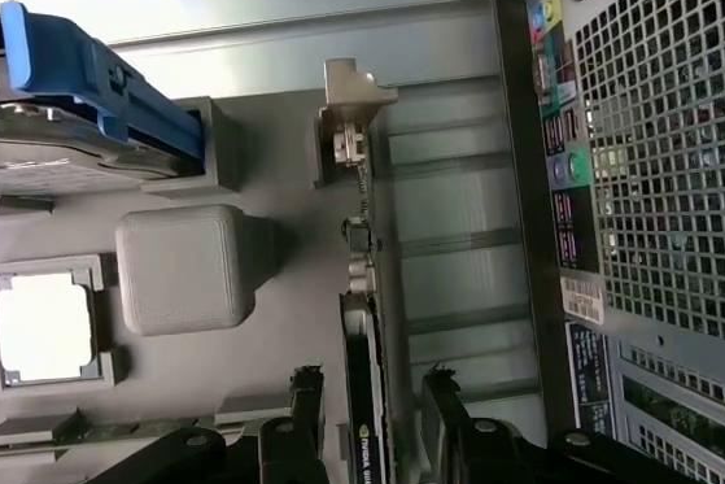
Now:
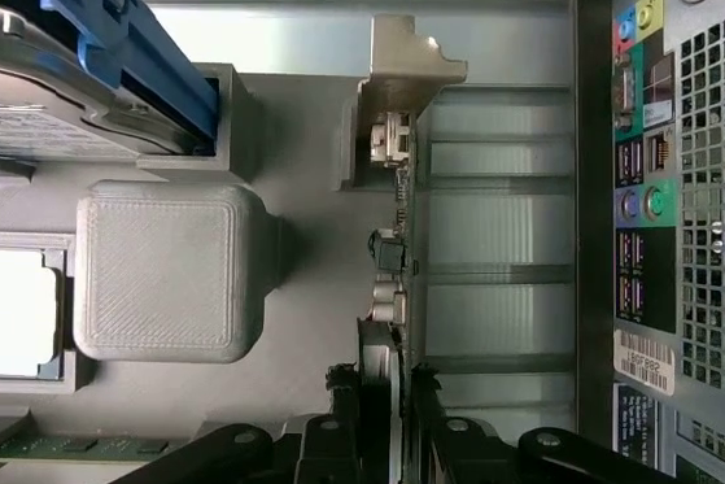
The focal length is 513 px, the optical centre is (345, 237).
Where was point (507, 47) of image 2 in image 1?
[443, 46]
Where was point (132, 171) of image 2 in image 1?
[140, 196]
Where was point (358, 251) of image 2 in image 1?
[335, 236]
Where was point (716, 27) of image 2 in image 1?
[595, 20]
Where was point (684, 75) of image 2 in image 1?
[580, 60]
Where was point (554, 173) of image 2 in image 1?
[495, 149]
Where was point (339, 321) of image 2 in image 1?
[324, 298]
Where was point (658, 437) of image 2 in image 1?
[608, 364]
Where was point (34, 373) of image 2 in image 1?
[77, 374]
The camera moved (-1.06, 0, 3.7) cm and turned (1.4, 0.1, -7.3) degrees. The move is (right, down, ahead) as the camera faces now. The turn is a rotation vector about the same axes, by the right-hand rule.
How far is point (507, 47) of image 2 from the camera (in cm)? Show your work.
Same point in image 1: (443, 46)
Lens distortion: small
Without the rotation = (443, 46) rotated by (-1.4, -0.1, 7.3) degrees = (464, 74)
Shift in x = 464 − 507 = -43 px
Pixels from centre = 464 − 345 = 119 px
Depth = (focal length × move right − pixels from centre × move ahead) / shift = (513 × (-1.06) − 119 × 3.7) / (-43) = (-543.78 − 440.3) / (-43) = -984.08 / (-43) = 22.9 cm
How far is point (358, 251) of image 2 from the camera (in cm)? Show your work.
Same point in image 1: (335, 236)
Lens distortion: small
Without the rotation = (335, 236) rotated by (-1.4, -0.1, 7.3) degrees = (334, 247)
Shift in x = 334 − 358 = -24 px
Pixels from centre = 334 − 345 = -11 px
Depth = (focal length × move right − pixels from centre × move ahead) / shift = (513 × (-1.06) − (-11) × 3.7) / (-24) = (-543.78 − (-40.7)) / (-24) = -503.08 / (-24) = 21.0 cm
